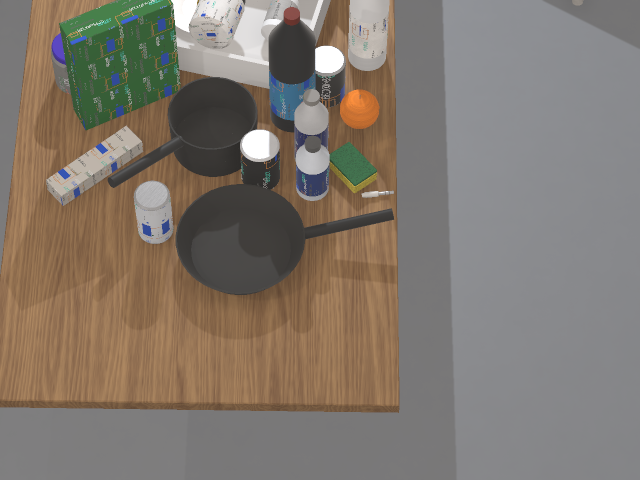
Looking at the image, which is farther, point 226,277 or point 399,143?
point 399,143

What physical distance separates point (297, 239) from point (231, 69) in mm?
408

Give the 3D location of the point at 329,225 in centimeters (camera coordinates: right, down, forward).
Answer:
(1.8, -2.7, 354.6)

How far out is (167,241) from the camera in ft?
11.769

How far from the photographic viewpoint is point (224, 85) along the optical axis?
3.687 metres

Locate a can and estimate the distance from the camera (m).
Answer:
(260, 159), 3.555 m

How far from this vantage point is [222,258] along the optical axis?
3563 millimetres

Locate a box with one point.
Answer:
(120, 58)

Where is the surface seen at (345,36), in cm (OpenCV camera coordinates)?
(5.1, -40.9, 384.8)

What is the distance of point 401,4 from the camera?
477.7 centimetres

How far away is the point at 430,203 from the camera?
446.3cm

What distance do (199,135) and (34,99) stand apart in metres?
0.338

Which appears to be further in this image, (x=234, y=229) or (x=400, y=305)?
(x=400, y=305)

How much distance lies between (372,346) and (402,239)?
3.157ft

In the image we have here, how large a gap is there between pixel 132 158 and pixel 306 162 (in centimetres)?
36.3

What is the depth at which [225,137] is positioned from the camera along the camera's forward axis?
3.709m

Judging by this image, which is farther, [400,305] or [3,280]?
[400,305]

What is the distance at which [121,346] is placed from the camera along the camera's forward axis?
3.467m

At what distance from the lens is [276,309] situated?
351.1 cm
